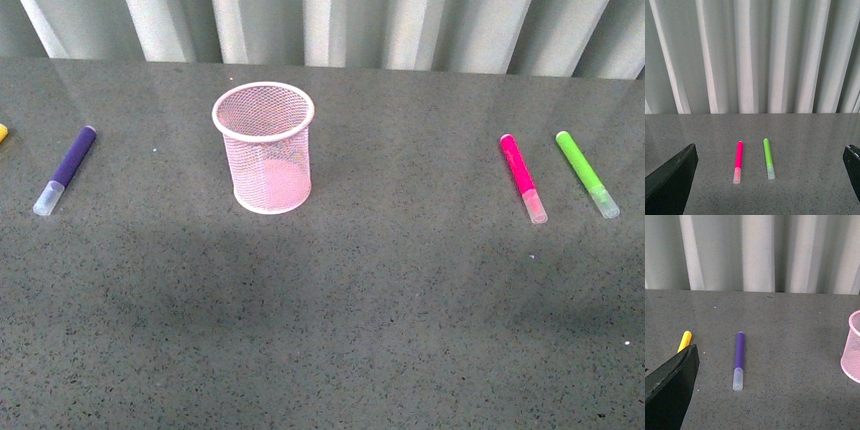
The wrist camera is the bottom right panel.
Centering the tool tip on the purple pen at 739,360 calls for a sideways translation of 2.5 inches to the left.
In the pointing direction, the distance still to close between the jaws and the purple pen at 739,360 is 9.5 inches.
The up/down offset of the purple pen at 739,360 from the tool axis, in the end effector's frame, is 9.1 inches down.
